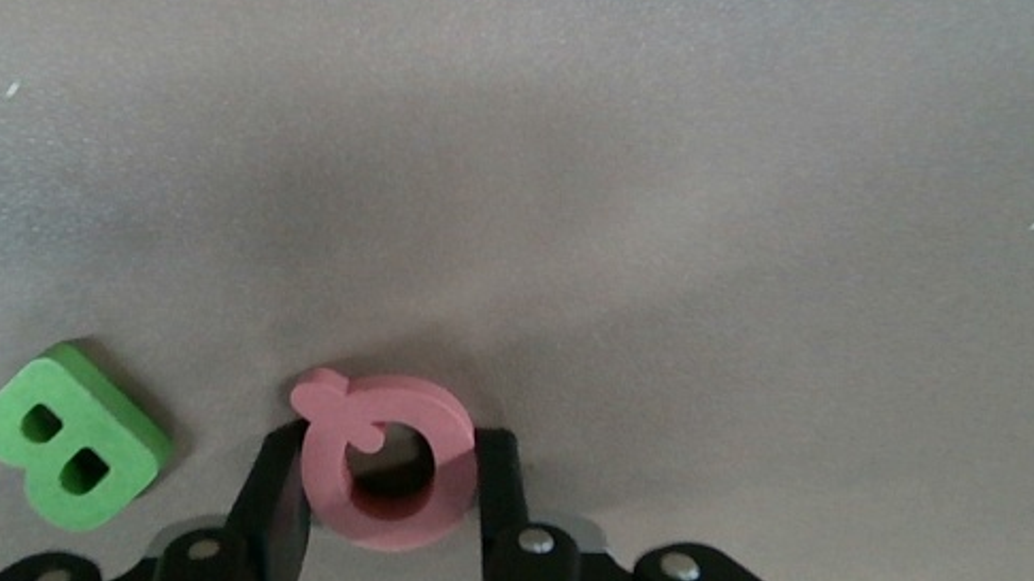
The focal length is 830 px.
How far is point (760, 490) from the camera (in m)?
0.155
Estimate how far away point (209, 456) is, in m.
0.158
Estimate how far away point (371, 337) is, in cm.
15.3
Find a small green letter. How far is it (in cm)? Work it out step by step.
Location: (86, 447)
Edge pixels: (9, 382), (128, 500)
Apparent size = √((128 − 9)² + (500 − 382)²) = 168 px
True size ≈ 3.1 cm
Distance = focal length × true size / apparent size = 830 × 3.1 / 168 = 15.3 cm
